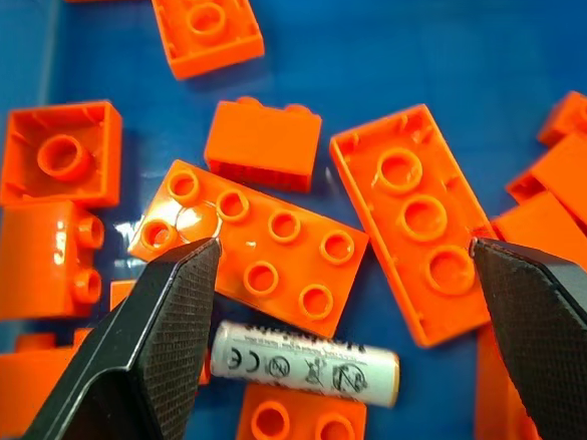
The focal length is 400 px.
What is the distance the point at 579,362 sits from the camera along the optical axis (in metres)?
0.063

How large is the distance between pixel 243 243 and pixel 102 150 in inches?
1.89

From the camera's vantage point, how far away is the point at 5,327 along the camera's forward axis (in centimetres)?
10.7

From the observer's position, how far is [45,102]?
0.420 ft

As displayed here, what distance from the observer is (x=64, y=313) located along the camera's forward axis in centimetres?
9.7

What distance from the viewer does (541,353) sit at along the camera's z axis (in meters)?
0.072

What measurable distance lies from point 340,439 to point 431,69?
11.5 centimetres

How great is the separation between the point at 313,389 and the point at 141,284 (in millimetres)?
53

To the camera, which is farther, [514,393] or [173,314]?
[514,393]

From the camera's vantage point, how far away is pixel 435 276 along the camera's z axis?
106 mm

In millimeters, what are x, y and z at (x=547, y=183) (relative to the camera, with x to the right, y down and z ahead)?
(70, -10, 110)

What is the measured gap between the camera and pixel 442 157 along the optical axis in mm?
113

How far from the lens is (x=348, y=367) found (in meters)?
0.100

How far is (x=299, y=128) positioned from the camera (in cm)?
11.3

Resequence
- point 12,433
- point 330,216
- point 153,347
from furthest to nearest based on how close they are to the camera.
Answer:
point 330,216 → point 12,433 → point 153,347

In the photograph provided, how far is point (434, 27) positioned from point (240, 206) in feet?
0.309

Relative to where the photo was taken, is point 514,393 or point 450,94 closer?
point 514,393

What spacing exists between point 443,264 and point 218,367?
0.212 feet

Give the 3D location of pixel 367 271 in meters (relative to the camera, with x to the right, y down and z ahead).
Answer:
(0.021, 0.015, 0.114)

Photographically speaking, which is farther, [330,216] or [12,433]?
[330,216]

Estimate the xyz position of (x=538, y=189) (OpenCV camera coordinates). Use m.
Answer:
(0.071, -0.009, 0.115)

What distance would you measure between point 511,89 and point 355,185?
0.067 meters

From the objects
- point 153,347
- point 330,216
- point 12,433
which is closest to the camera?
point 153,347
